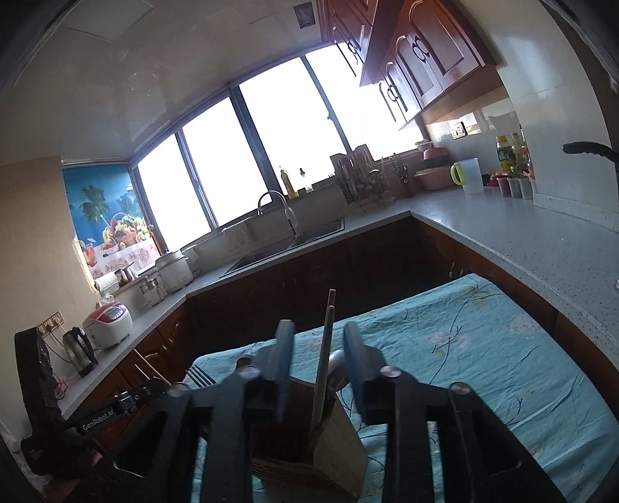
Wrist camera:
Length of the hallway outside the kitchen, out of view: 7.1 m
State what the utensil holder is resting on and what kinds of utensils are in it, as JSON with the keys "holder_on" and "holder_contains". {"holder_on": "blue patterned tablecloth", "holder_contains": ["fork", "spoon", "wooden sticks"]}
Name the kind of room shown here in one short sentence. This is a kitchen.
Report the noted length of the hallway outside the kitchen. 7.1 m
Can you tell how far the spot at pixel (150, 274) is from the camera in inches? 62.2 inches
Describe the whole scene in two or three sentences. A kitchen with dark reddish-brown cabinets and a pale speckled counter runs around a table covered in a blue patterned cloth. A sink with a curved faucet sits below a row of bright windows, with appliances, bottles and containers along the counter. In the foreground, dark gripper fingers are in front of a wooden holder with utensils in it.
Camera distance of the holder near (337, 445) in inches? 6.2 inches
